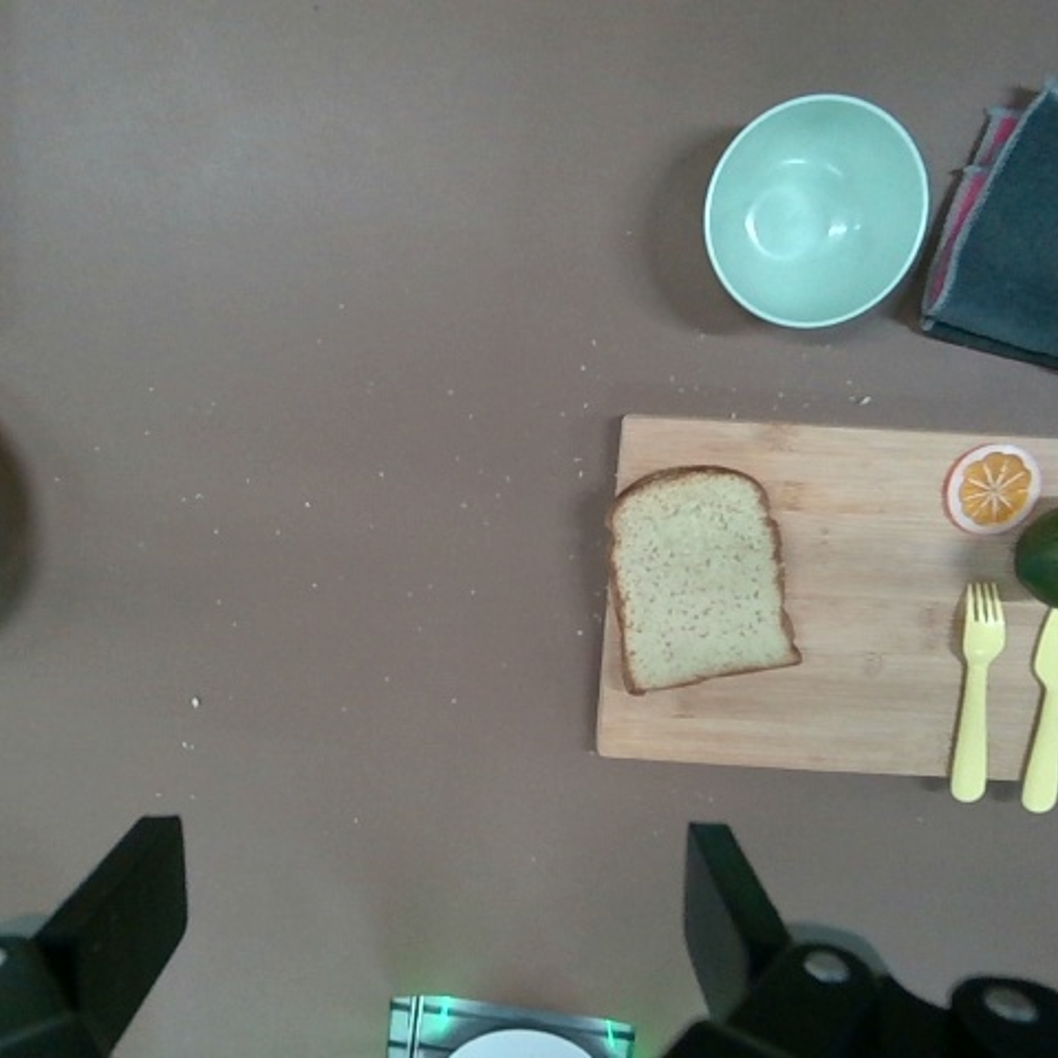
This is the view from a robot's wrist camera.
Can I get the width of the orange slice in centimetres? around 5.7 cm
